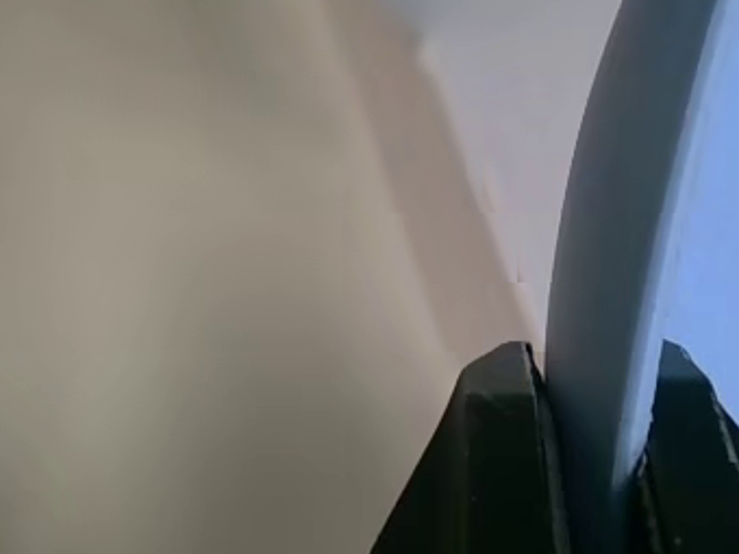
point x=550, y=359 distance to camera ... 3 inches.
nearest pick (point x=737, y=316, point x=664, y=220) ... Point x=664, y=220.
point x=600, y=479 camera range ... 3 inches.
d(point x=737, y=316, point x=600, y=479) ... 3 inches.
point x=618, y=259 distance to camera ... 3 inches.
d(point x=648, y=522, point x=664, y=220) ... 1 inch.
